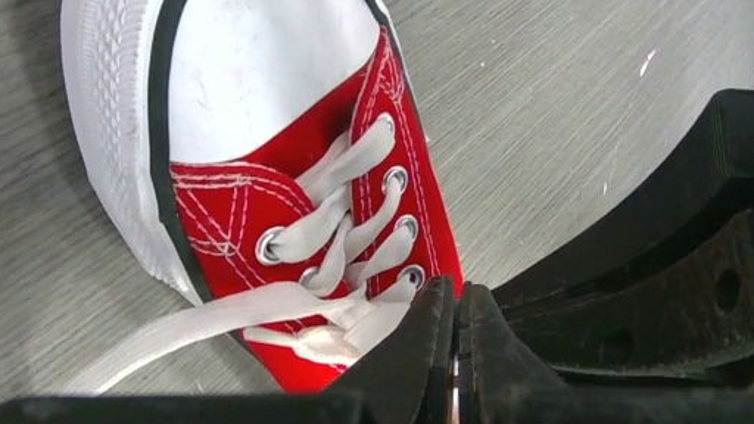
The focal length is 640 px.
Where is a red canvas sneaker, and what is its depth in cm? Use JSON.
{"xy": [249, 131], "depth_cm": 13.5}
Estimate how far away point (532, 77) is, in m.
0.306
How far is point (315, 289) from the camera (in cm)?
15.8
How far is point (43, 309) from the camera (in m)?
0.152
